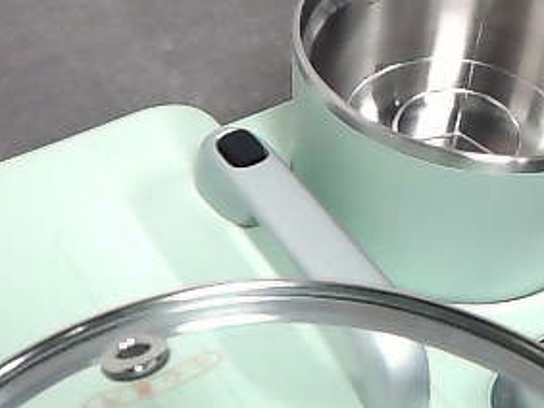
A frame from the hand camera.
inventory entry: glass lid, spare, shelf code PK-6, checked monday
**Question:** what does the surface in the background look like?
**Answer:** it's a plain grey surface with a slightly mottled look.

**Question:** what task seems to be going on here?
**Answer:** it looks like someone may be handling the glass lid of some cookware, but it's hard to be sure from one photo.

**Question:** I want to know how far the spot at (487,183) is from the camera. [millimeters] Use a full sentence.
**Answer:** Seen from the camera, the spot at (487,183) lies at a depth of 327 mm.

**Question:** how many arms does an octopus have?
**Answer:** an octopus has eight arms.

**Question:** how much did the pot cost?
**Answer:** i can't tell the price of the pot from a photo.

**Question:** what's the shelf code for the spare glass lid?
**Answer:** it's PK-6.

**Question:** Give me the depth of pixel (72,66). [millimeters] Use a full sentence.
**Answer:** The range from the camera to pixel (72,66) is 584 mm.

